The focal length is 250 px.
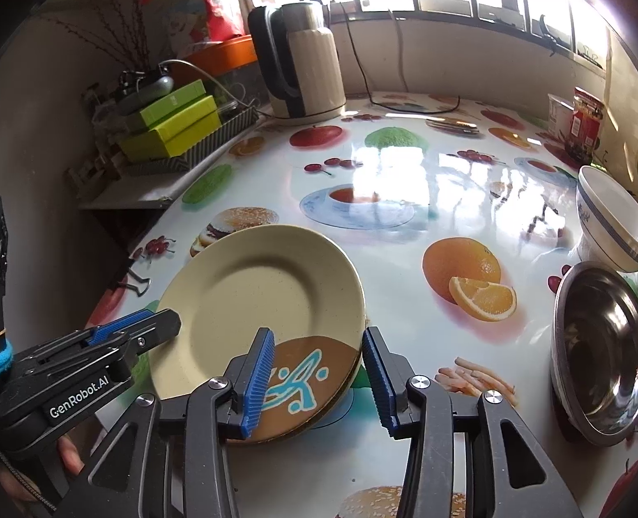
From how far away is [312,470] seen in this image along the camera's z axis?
10.3 centimetres

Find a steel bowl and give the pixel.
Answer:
(596, 358)

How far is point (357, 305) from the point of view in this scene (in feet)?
0.421

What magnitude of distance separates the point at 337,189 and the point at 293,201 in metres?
0.046

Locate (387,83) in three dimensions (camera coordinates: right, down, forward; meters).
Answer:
(0.172, -0.443, 0.506)

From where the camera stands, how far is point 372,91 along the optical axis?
526mm

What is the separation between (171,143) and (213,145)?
8.6 centimetres

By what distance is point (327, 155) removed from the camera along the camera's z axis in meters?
0.305

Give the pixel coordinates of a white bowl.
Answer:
(611, 223)

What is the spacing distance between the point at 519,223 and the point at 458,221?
0.068m

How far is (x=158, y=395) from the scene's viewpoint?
0.383 feet

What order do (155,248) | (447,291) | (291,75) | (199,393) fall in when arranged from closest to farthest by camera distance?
1. (199,393)
2. (447,291)
3. (155,248)
4. (291,75)

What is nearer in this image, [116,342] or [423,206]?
[116,342]

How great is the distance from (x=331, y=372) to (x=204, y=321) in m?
0.095

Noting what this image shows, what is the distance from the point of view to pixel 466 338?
134mm

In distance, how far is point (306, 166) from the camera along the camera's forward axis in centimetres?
29.8

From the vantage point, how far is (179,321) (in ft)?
0.479

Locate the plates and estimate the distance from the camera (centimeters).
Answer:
(254, 301), 15.6 centimeters

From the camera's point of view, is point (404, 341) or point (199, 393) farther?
point (404, 341)

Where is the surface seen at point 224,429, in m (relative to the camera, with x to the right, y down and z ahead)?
(-0.029, 0.053, 0.061)
